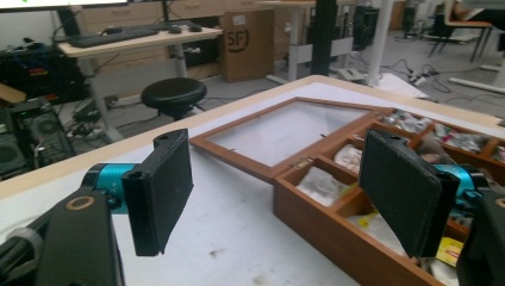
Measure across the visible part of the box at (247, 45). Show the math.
Physical size ~ 54.5 cm
Edges: (220, 45), (273, 45)
Size in pixels = 273 - 220 = 53 px
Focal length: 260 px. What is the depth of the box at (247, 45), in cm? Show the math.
Distance = focal length * physical size / size in pixels = 260 * 54.5 / 53 = 267.4 cm
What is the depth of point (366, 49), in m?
3.256
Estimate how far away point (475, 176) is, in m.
0.076
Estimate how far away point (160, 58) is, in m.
2.384
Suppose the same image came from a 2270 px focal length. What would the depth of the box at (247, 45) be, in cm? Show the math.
Distance = focal length * physical size / size in pixels = 2270 * 54.5 / 53 = 2334.2 cm
